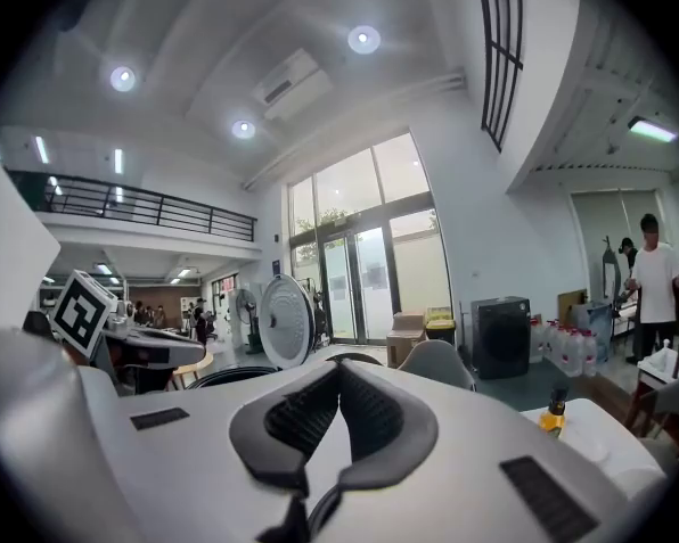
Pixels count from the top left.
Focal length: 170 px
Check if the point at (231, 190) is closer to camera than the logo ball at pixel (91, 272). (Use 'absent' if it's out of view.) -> absent
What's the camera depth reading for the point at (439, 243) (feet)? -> 10.1 ft
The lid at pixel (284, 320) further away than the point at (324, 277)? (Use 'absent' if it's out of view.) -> no
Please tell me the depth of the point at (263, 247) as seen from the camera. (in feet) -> 17.6 ft
